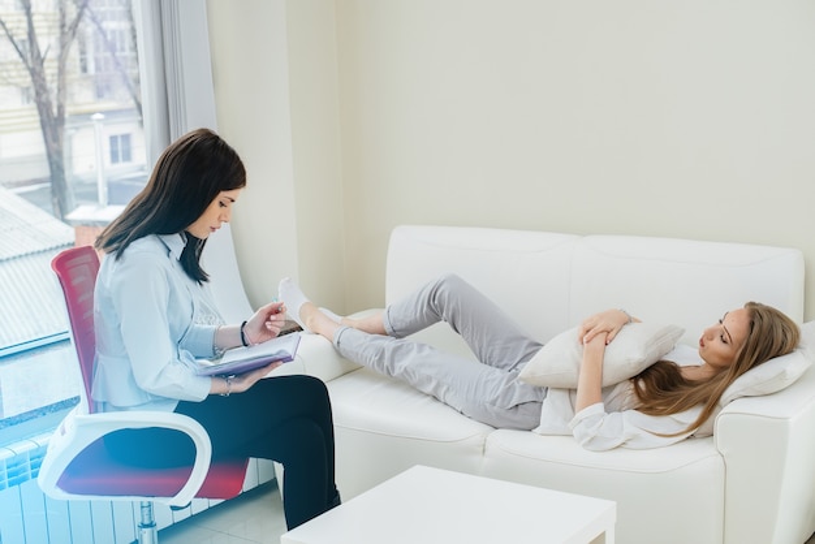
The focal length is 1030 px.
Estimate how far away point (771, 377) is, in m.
2.676
